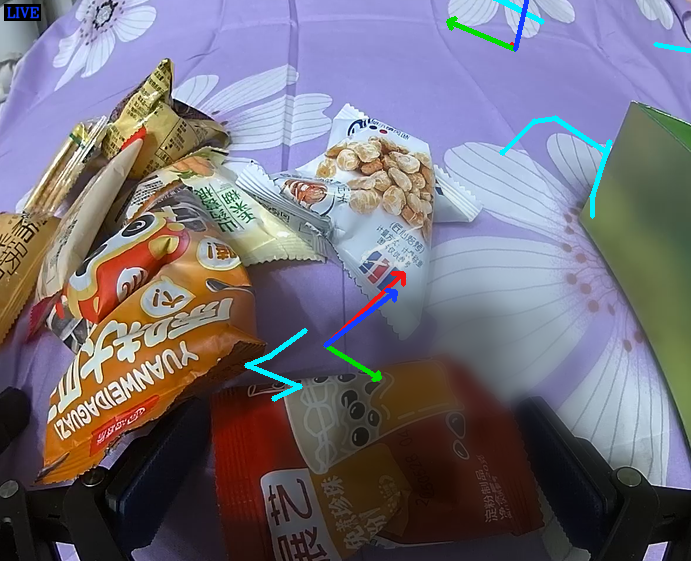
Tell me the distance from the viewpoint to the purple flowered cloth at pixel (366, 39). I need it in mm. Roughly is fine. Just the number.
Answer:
321
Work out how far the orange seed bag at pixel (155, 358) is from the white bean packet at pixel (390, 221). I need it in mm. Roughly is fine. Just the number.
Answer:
79
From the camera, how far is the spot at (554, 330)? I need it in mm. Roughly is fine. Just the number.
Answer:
119
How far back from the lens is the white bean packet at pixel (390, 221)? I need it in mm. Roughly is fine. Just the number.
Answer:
113
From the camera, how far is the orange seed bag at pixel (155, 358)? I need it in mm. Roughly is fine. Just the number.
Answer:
66
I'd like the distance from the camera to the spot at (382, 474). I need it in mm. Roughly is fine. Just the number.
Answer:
75
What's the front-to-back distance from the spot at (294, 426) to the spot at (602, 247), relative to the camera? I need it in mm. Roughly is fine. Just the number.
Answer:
52
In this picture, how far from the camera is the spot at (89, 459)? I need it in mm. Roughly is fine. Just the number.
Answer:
63
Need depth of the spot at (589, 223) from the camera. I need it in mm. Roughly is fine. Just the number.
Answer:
147
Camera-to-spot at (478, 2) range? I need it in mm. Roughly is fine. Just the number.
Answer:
340
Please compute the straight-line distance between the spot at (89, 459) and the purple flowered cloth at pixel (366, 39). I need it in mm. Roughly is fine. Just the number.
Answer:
402
